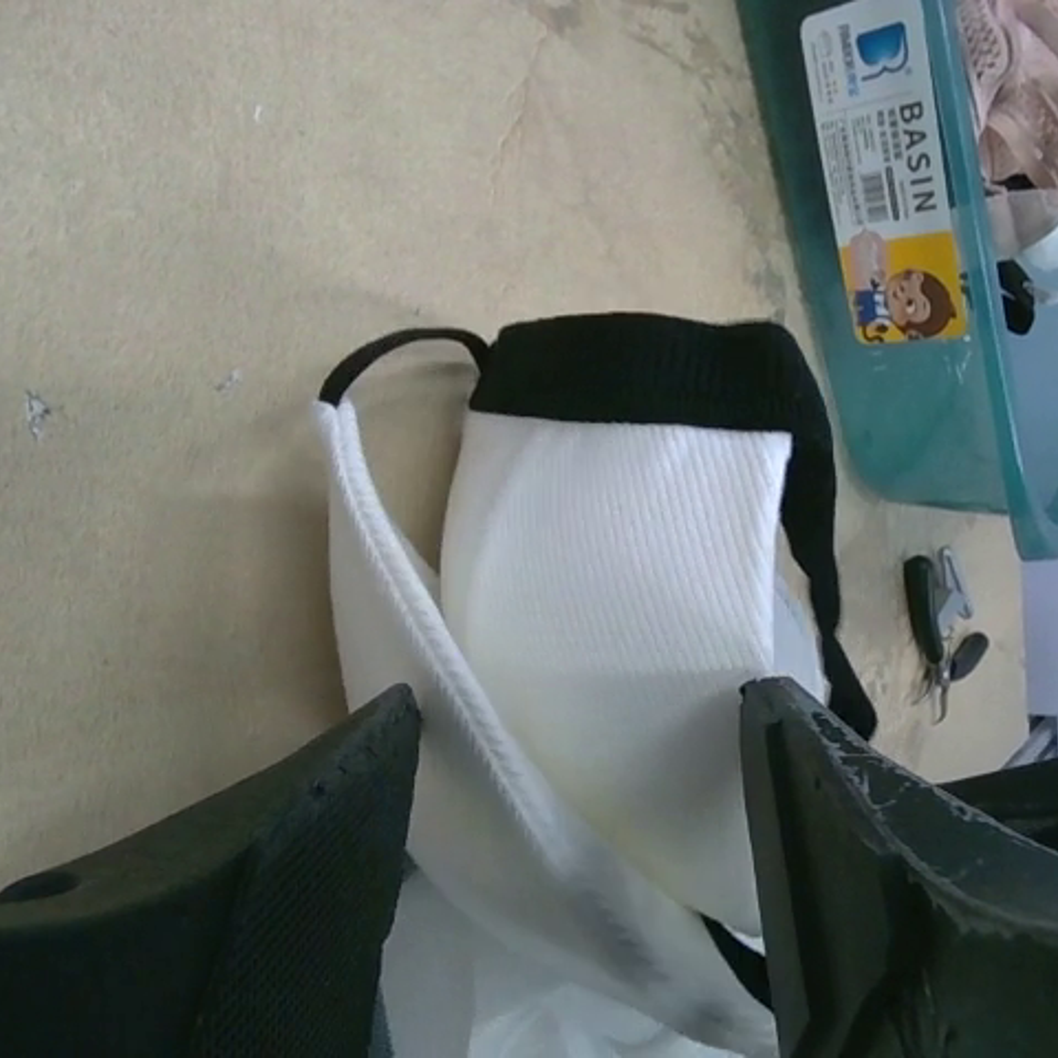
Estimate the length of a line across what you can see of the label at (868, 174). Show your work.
True span ≈ 4.4 cm
Edge pixels: (826, 181), (941, 163)
Span in pixels = √((941 - 826)² + (181 - 163)²) = 116 px
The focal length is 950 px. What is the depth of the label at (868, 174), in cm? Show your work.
Distance = focal length · true span / span in pixels = 950 · 4.4 / 116 = 36.0 cm
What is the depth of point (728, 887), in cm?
16.1
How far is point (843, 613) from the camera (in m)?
0.428
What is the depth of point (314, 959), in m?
0.096
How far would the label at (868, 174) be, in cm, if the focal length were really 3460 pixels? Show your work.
Distance = focal length · true span / span in pixels = 3460 · 4.4 / 116 = 131.2 cm
